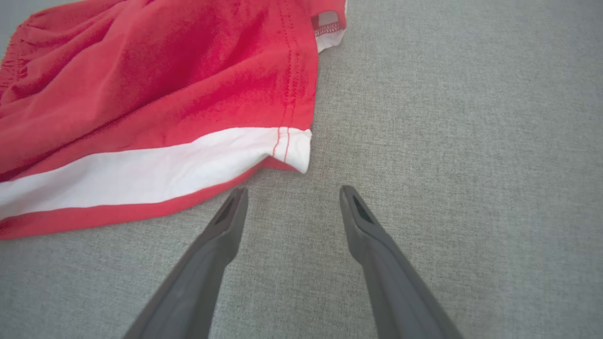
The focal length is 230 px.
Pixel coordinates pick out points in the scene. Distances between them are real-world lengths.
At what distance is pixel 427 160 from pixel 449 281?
70 mm

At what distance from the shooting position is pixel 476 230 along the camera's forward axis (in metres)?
0.126

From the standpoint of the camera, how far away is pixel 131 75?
0.408 ft

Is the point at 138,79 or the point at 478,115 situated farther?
the point at 478,115

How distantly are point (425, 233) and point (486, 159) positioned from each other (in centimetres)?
6.3

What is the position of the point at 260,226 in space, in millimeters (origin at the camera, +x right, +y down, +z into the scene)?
(-24, 23, 134)

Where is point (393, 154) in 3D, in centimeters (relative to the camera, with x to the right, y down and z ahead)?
(5.7, -2.1, 14.2)

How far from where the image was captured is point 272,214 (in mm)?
135

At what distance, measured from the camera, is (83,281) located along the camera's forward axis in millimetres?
134

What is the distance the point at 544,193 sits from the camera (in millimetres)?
130

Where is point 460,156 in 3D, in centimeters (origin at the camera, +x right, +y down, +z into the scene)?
(9.7, -1.9, 13.9)

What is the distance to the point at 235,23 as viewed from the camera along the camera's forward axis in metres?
0.142

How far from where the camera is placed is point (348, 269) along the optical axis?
124mm

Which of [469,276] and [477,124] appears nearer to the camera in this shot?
[469,276]

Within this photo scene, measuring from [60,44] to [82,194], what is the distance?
12.5cm

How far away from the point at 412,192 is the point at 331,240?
0.055m

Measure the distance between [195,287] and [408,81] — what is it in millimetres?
176

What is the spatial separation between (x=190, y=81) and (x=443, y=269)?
0.613 ft

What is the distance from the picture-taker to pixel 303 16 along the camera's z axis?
0.149m

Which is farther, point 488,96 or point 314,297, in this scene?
point 488,96

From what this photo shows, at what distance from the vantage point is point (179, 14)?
124 mm
